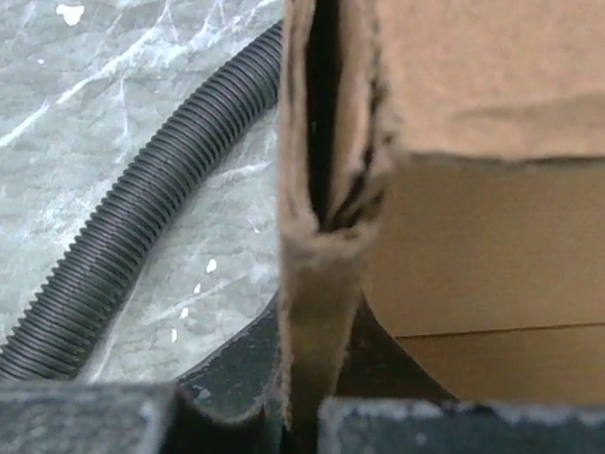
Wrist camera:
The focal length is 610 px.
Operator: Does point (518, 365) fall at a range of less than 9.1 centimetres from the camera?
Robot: no
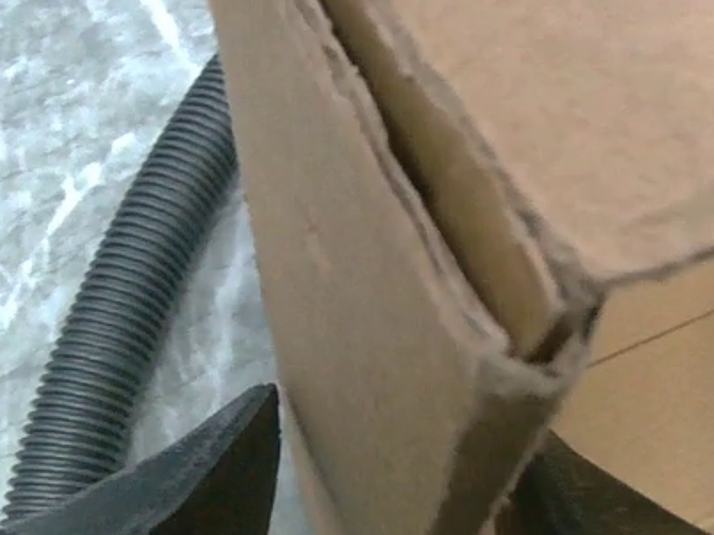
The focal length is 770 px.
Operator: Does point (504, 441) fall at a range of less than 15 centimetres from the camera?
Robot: yes
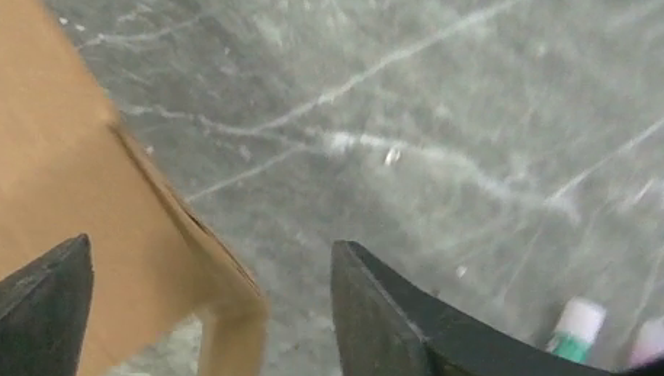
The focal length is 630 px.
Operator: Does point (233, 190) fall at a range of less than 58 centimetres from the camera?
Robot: yes
